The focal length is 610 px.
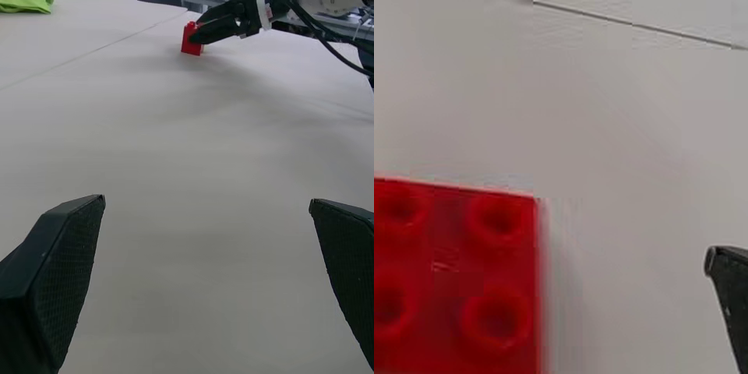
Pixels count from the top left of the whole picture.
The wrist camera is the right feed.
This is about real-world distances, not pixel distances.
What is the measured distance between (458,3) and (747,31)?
0.094 meters

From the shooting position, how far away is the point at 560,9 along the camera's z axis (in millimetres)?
184

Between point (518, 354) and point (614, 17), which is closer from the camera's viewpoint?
point (518, 354)

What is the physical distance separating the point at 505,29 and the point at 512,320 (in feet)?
0.351

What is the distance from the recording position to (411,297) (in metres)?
0.086

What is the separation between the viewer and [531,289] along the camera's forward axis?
94 millimetres

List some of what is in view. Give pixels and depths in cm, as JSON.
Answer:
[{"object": "red cube", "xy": [439, 303], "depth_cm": 8.8}]

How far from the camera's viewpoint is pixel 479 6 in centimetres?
17.5

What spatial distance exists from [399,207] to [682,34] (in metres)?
0.128

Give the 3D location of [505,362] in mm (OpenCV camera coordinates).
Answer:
(-8, 25, 85)

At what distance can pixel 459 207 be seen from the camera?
9.9 centimetres

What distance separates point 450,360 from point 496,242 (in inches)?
0.80

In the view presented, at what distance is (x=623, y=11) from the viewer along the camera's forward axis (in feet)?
0.633

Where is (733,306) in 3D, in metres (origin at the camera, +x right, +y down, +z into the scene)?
(0.027, 0.019, 0.099)

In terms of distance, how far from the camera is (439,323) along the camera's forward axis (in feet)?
0.284

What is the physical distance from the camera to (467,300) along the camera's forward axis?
8.8cm
